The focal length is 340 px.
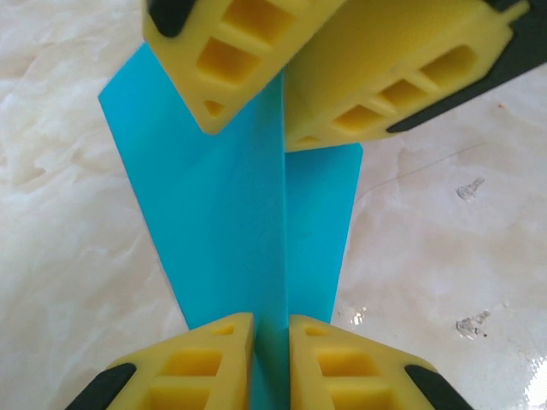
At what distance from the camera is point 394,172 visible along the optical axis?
140mm

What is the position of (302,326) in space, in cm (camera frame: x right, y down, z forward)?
(0.8, 2.9, 8.1)

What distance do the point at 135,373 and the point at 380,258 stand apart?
9.0 centimetres

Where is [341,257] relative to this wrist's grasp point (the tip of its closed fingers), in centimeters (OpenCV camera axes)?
(2.6, -1.6, 2.9)

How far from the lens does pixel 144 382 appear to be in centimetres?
5.8

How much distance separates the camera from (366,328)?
0.110 metres

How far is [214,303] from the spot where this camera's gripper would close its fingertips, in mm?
26

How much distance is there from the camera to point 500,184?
13.4 cm

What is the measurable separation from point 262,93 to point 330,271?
6.7 centimetres

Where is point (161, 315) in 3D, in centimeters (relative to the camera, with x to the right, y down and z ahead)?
(-3.7, 3.7, 11.6)

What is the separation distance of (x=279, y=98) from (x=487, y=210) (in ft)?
0.329

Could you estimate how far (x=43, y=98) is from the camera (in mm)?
174

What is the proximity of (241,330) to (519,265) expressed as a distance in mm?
103

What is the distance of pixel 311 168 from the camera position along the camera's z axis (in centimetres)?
13.9

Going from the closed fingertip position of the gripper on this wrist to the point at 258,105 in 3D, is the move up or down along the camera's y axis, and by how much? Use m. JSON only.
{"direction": "up", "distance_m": 0.060}

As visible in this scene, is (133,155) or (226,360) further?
(133,155)

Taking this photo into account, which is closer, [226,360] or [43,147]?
[226,360]

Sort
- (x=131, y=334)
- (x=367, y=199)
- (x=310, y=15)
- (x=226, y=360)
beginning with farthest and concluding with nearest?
(x=367, y=199) → (x=131, y=334) → (x=226, y=360) → (x=310, y=15)

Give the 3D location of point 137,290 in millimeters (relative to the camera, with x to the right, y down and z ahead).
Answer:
(-47, 30, 121)

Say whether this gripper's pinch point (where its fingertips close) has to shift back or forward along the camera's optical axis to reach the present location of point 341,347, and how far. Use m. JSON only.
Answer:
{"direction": "back", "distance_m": 0.023}

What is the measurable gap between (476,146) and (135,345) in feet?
0.512

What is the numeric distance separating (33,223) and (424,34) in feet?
0.499

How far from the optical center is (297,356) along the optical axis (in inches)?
2.68

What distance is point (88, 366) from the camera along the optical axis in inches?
4.31

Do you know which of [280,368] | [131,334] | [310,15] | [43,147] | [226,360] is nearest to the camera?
[310,15]

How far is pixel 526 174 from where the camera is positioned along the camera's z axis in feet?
0.445

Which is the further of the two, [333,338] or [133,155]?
[133,155]
